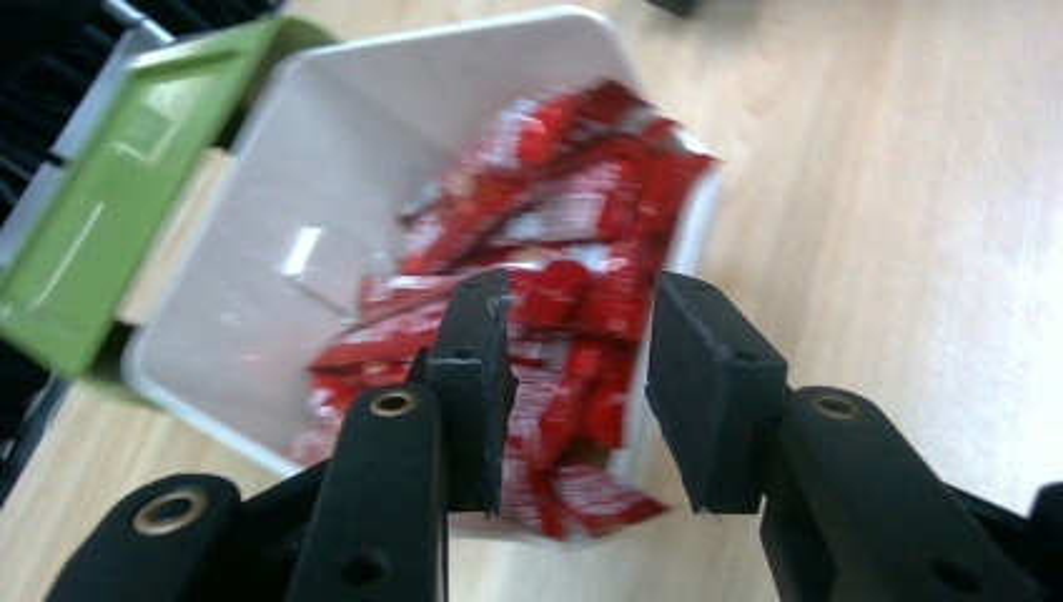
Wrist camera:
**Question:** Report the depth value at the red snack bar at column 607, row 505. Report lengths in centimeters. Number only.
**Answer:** 13.8

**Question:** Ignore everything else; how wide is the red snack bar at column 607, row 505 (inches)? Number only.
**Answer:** 0.6

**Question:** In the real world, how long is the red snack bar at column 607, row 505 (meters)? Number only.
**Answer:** 0.023

